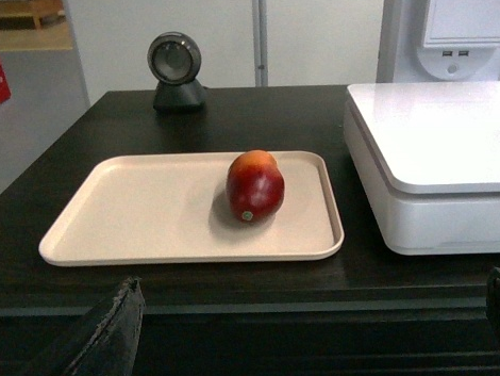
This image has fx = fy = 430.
**Question:** Answer with one object name: which is farther from the gripper's fingertips, the glossy dark red oval mango or the checkout?
**Answer:** checkout

**Question:** If the camera-carrying gripper advances 70 cm, do the fingertips travel past the point even with the beige tray at x=137, y=215?
**Answer:** Yes.

**Question:** To get the beige tray at x=137, y=215 to the horizontal middle of the wrist-camera image, which way does it need to be moved sideways?
**Answer:** right

